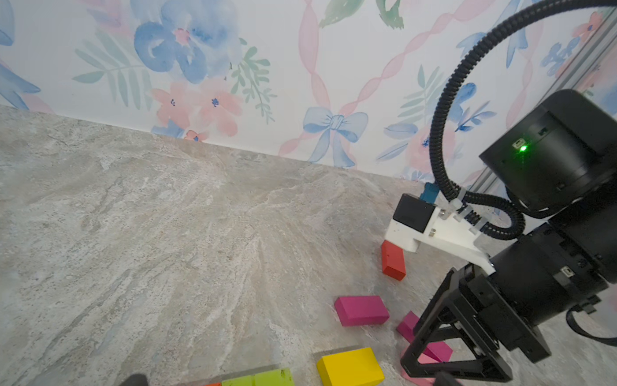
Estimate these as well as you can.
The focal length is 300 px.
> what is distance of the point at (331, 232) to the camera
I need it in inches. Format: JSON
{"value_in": 17.1}
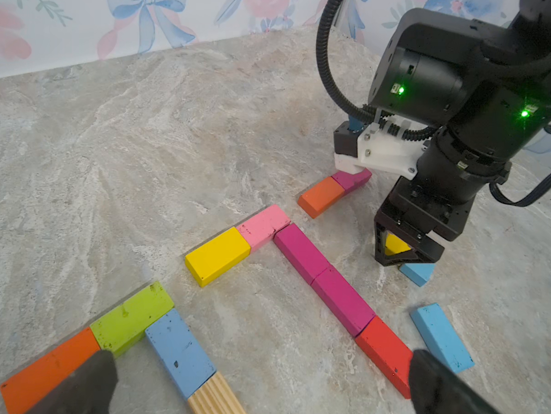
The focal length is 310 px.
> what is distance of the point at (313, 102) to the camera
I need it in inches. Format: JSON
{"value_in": 21.1}
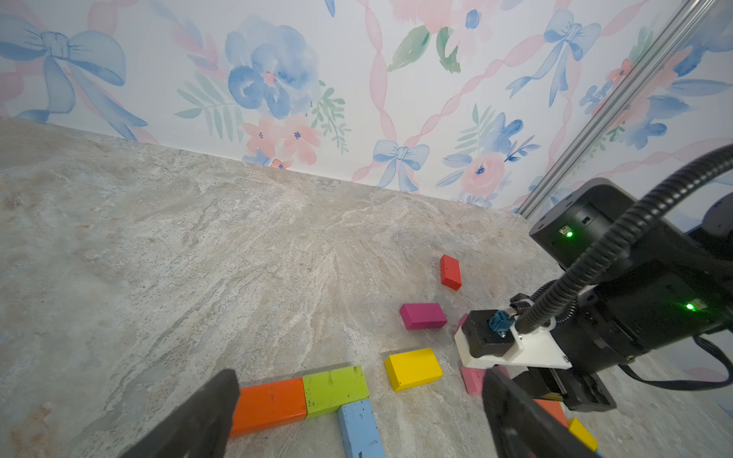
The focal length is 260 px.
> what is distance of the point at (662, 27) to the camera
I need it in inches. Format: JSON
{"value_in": 21.4}
